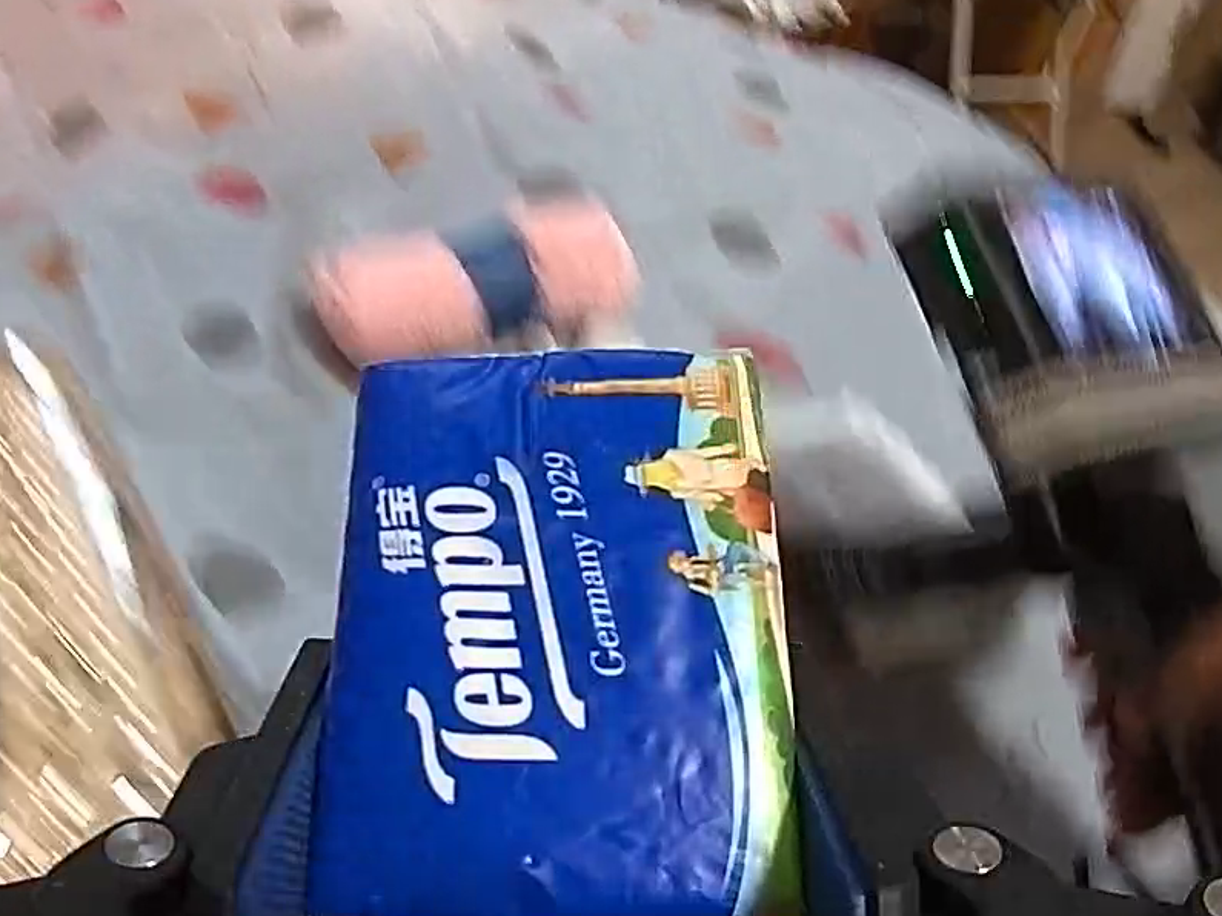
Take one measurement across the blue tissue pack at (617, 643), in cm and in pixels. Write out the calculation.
Physical size ~ 5.1 cm
Opposite edges: (334, 643), (786, 643)
Size in the image = 786 - 334 = 452 px
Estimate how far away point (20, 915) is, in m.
0.068
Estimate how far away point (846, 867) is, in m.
0.076
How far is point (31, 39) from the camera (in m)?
0.487
